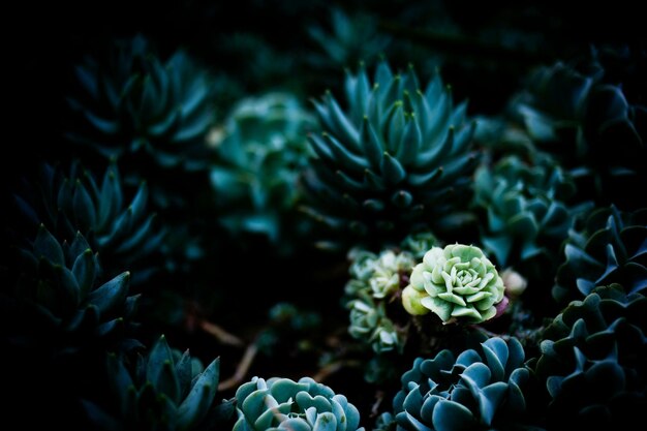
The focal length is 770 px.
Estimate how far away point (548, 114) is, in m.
0.633
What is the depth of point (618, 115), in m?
0.572
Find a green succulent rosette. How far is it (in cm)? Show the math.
Pixel: (455, 285)
Endpoints: (404, 288), (502, 285)
Span in pixels = sqrt((502 - 404)^2 + (288 - 285)^2) = 98 px
Physical span: about 6.3 cm
Distance from the camera = focal length * physical span / span in pixels = 770 * 6.3 / 98 = 49.5 cm
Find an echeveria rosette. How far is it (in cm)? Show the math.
Pixel: (389, 158)
Endpoints: (329, 237), (440, 80)
Span in pixels = sqrt((440 - 329)^2 + (237 - 80)^2) = 192 px
Physical span: about 14.4 cm
Distance from the camera = focal length * physical span / span in pixels = 770 * 14.4 / 192 = 57.8 cm
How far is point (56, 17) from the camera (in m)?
0.700
